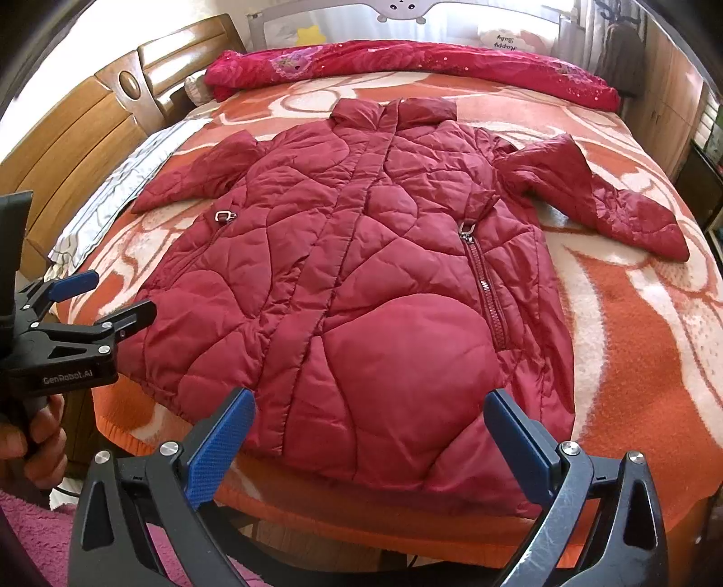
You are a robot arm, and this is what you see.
<question>Is it the case that the spot at pixel (465, 123) is closer to the camera than the dark red quilted jacket @ (361, 271)? Reply YES or NO.</question>
<answer>NO.</answer>
<question>How far back from the lens is the spot at pixel (544, 217)? (in centimetres)</question>
<answer>32.3</answer>
<question>I'm trying to tell which is farther from the camera, the spot at pixel (599, 328) or the spot at pixel (359, 384).</question>
<answer>spot at pixel (599, 328)</answer>
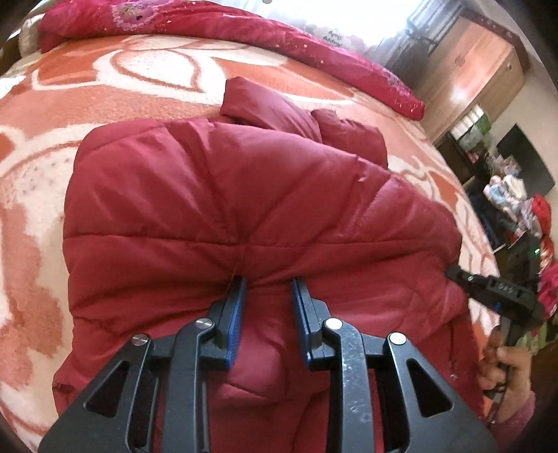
<question>Is it the case that the spot at pixel (342, 242) is closer to the camera than the spot at pixel (330, 65)? Reply YES or NO.</question>
<answer>YES.</answer>
<question>How far back from the lens is the spot at pixel (227, 212)? (in centimetres)</question>
<answer>9.8</answer>
<question>I'm trying to tell which is farther from the camera, the spot at pixel (429, 182) or the spot at pixel (413, 307).</question>
<answer>spot at pixel (429, 182)</answer>
